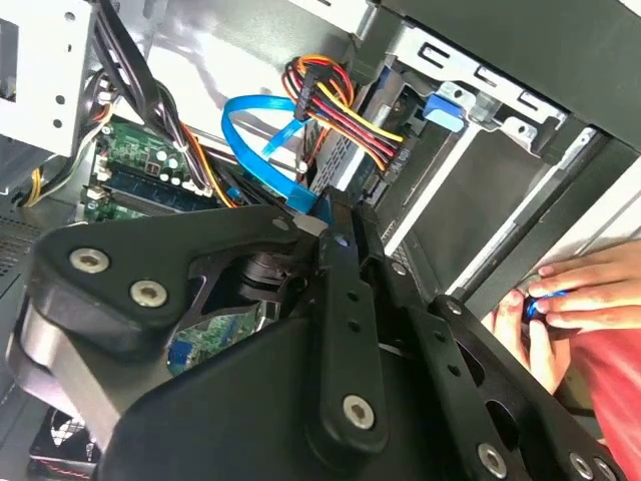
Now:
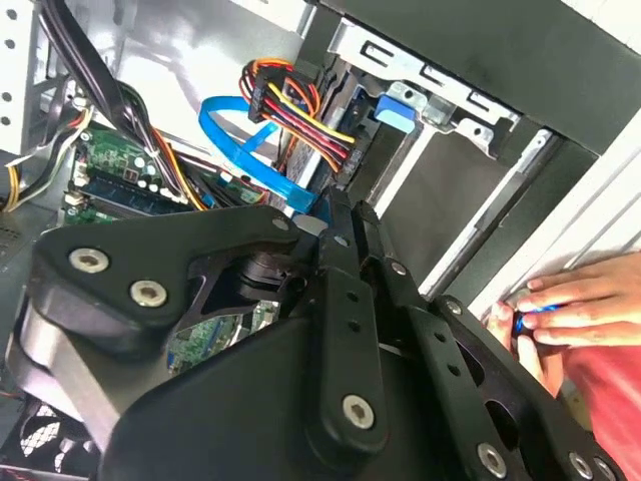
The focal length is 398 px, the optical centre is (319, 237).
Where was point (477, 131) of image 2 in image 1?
[521, 129]
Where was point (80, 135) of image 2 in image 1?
[102, 129]
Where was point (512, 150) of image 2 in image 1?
[556, 148]
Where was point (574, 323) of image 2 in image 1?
[587, 306]
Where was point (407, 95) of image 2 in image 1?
[456, 95]
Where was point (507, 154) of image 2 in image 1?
[551, 152]
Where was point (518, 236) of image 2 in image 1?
[556, 231]
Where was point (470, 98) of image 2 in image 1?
[520, 98]
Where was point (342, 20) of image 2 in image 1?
[402, 22]
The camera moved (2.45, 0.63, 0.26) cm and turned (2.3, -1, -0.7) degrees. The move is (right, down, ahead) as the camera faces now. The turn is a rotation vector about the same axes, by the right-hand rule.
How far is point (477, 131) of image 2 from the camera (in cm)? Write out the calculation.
Match in image 1: (521, 129)
Lens distortion: small
Corrected for the turn = (521, 129) rotated by (-2.3, 1, 0.7) degrees = (529, 148)
Disparity in x = 529 - 477 = 52 px
Pixels from centre = 529 - 319 = 210 px
Depth = (focal length · move right - pixels from centre · move ahead) / disparity = (398 · 2.45 - 210 · 0.26) / 52 = (975.1 - 54.6) / 52 = 920.5 / 52 = 17.7 cm
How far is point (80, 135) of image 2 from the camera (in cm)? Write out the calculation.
Match in image 1: (102, 129)
Lens distortion: small
Corrected for the turn = (102, 129) rotated by (-2.3, 1, 0.7) degrees = (114, 144)
Disparity in x = 114 - 80 = 34 px
Pixels from centre = 114 - 319 = -205 px
Depth = (focal length · move right - pixels from centre · move ahead) / disparity = (398 · 2.45 - (-205) · 0.26) / 34 = (975.1 - (-53.3)) / 34 = 1028.4 / 34 = 30.2 cm
